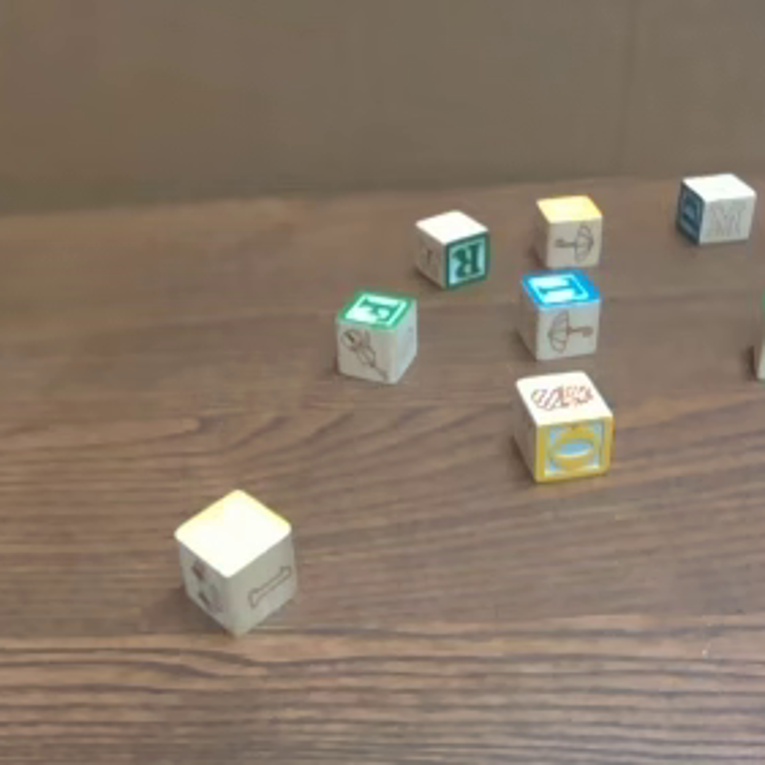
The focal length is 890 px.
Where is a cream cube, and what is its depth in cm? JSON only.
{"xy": [235, 540], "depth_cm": 29.7}
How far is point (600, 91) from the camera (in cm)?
58.7
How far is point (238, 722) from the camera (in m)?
0.273
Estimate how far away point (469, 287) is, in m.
0.496
